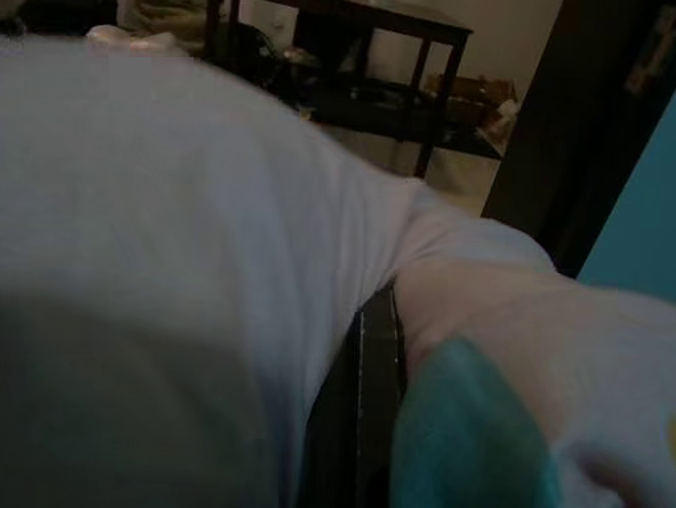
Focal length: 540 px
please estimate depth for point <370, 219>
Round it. approx. 10 centimetres
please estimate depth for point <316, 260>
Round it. approx. 9 centimetres
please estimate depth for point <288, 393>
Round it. approx. 7 centimetres
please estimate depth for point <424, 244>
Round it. approx. 10 centimetres
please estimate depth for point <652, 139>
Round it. approx. 54 centimetres
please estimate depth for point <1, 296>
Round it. approx. 8 centimetres
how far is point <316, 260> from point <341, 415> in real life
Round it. approx. 3 centimetres
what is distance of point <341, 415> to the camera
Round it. approx. 7 centimetres
